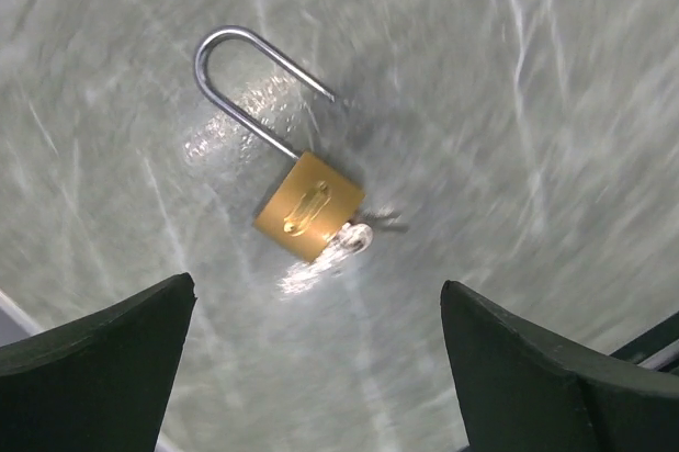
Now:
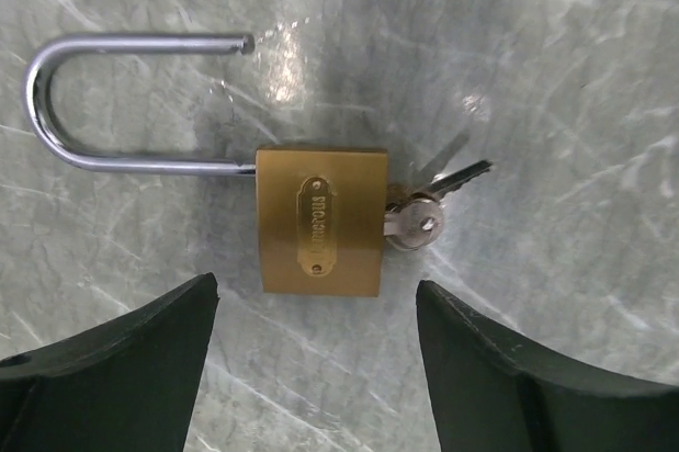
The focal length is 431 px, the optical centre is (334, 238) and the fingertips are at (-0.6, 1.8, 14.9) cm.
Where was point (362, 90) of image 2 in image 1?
[369, 157]
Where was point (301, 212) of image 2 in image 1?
[306, 196]
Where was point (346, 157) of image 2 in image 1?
[345, 184]
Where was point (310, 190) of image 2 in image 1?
[318, 188]
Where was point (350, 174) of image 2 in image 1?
[342, 193]
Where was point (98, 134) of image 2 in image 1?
[223, 83]
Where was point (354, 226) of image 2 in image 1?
[326, 220]
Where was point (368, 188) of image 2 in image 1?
[346, 205]
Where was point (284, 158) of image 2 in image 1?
[316, 164]
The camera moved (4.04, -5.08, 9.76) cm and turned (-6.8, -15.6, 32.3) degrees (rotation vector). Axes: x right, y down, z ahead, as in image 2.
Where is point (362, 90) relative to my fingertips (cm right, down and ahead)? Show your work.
Match in image 1: (369, 157)
Lens distortion: small
Without the rotation = (369, 157) rotated by (6.8, 15.6, -32.3) degrees = (420, 59)
Disparity in x = 420 - 362 = 58 px
Pixels from centre = 420 - 334 = 86 px
Depth = (focal length * move right - pixels from centre * move ahead) / disparity = (431 * 4.04 - 86 * 9.76) / 58 = (1741.24 - 839.36) / 58 = 901.88 / 58 = 15.5 cm
Right of the camera = (x - centre x) * depth / focal length = (362 - 334) * 15.5 / 431 = 1.0 cm
Down from the camera = (y - centre y) * depth / focal length = (90 - 238) * 15.5 / 431 = -5.3 cm
Offset = (right, down, depth) - fingertips = (1.0, -5.3, 15.5) - (-0.6, 1.8, 14.9) = (1.6, -7.1, 0.6) cm
Would closing now pinch that exact spot? no
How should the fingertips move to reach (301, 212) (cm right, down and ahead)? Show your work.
Match in image 1: (306, 196)
Lens distortion: small
Without the rotation = (306, 196) rotated by (6.8, 15.6, -32.3) degrees = (386, 134)
Disparity in x = 386 - 301 = 85 px
Pixels from centre = 386 - 334 = 52 px
Depth = (focal length * move right - pixels from centre * move ahead) / disparity = (431 * 4.04 - 52 * 9.76) / 85 = (1741.24 - 507.52) / 85 = 1233.72 / 85 = 14.5 cm
Right of the camera = (x - centre x) * depth / focal length = (301 - 334) * 14.5 / 431 = -1.1 cm
Down from the camera = (y - centre y) * depth / focal length = (212 - 238) * 14.5 / 431 = -0.9 cm
Offset = (right, down, depth) - fingertips = (-1.1, -0.9, 14.5) - (-0.6, 1.8, 14.9) = (-0.5, -2.7, -0.4) cm
Would closing now pinch that exact spot? no
